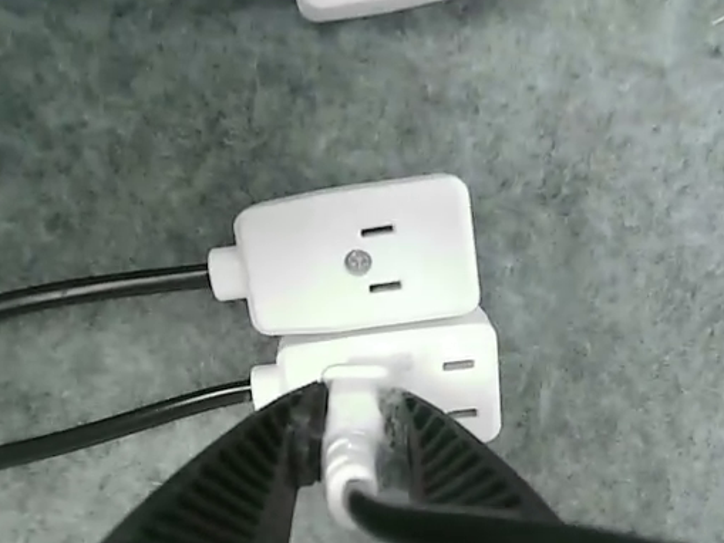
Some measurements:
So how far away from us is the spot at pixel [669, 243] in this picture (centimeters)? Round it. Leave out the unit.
16
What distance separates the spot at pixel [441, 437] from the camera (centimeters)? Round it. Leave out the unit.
11
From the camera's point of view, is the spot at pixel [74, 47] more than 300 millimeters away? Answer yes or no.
no
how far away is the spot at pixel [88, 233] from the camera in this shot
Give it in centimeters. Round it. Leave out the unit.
14
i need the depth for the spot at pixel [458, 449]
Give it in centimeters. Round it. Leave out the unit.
11
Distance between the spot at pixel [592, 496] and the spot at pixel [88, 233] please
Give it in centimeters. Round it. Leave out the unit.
14
